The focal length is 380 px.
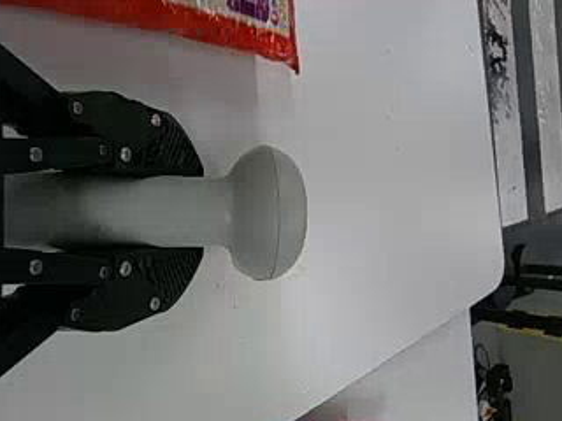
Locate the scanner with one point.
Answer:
[269,213]

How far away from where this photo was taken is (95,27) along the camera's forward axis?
8.79 inches

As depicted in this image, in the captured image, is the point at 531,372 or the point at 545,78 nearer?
the point at 531,372

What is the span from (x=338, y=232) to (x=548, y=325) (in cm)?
125.1

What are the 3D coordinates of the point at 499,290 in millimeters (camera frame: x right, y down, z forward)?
(1236, 454, 2035)

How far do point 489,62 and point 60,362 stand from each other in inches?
98.02

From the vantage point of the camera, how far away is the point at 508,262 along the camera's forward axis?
6.875 feet

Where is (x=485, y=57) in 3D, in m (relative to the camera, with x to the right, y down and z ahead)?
(1.181, -0.891, 2.078)

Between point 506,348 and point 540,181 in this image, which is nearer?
point 506,348

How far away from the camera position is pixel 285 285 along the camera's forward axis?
0.956 feet

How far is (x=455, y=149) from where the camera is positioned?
0.435m

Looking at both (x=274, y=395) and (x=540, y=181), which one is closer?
(x=274, y=395)

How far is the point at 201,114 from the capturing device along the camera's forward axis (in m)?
0.258

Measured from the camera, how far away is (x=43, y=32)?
210 millimetres

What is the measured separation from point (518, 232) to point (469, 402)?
2155 millimetres

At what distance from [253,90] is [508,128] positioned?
7.994 ft

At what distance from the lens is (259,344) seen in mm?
277

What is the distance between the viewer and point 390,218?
0.365 m
